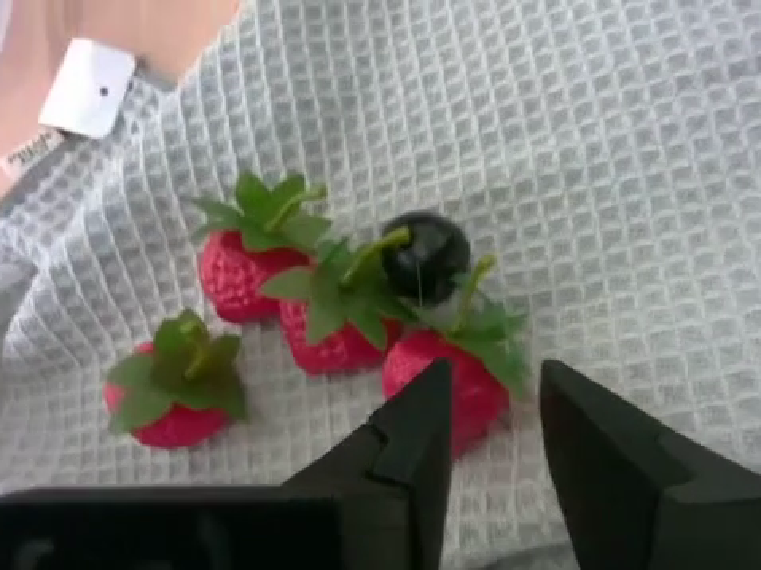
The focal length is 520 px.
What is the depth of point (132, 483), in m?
0.160
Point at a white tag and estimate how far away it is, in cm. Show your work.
Location: (91, 85)
Edge pixels: (72, 133), (104, 45)
Size in the image = sqrt((104 - 72)**2 + (133 - 45)**2) = 94 px
True size ~ 3.7 cm
Depth = focal length * true size / size in the image = 520 * 3.7 / 94 = 20.5 cm
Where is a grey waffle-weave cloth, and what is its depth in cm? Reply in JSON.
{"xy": [702, 207], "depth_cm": 13.4}
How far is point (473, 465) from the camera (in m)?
0.129
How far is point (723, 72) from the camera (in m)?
0.141
